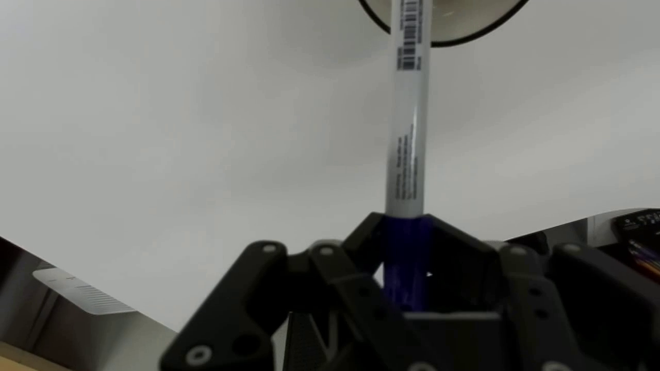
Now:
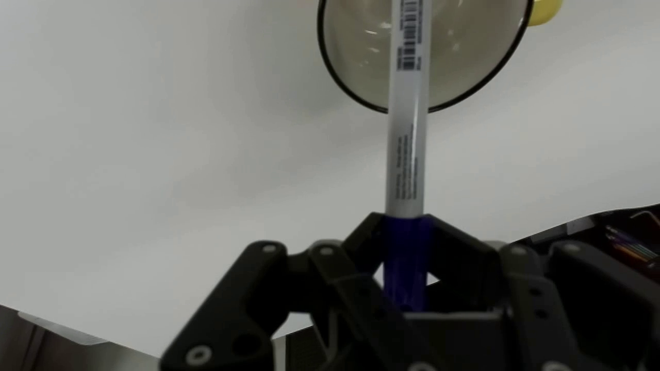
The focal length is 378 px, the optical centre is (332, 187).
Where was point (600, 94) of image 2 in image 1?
[632, 73]
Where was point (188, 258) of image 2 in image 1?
[200, 216]
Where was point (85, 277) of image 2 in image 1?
[99, 225]
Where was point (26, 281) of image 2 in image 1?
[43, 222]
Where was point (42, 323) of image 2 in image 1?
[55, 285]
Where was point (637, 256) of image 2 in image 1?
out of view
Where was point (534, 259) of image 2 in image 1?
on the gripper
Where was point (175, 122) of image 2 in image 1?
[200, 65]
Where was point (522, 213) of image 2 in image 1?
[540, 202]
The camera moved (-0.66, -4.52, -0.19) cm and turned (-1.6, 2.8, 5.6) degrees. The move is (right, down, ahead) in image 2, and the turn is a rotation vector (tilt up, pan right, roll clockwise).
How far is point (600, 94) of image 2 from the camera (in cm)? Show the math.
Match in image 1: (632, 73)
Lens distortion: small
Without the rotation = (632, 73) rotated by (1.6, -2.8, -5.6) degrees = (593, 38)
Parallax in y = 38 - 94 = -56 px
Pixels from centre = 38 - 187 = -149 px
Depth = (focal length * move down - pixels from centre * move ahead) / parallax = (378 * (-4.52) - (-149) * (-0.19)) / (-56) = (-1708.56 - 28.31) / (-56) = -1736.87 / (-56) = 31.0 cm
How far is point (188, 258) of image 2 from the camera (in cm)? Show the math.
Match in image 1: (200, 216)
Lens distortion: small
Without the rotation = (200, 216) rotated by (1.6, -2.8, -5.6) degrees = (182, 220)
Parallax in y = 220 - 258 = -38 px
Pixels from centre = 220 - 187 = 33 px
Depth = (focal length * move down - pixels from centre * move ahead) / parallax = (378 * (-4.52) - 33 * (-0.19)) / (-38) = (-1708.56 - (-6.27)) / (-38) = -1702.29 / (-38) = 44.8 cm
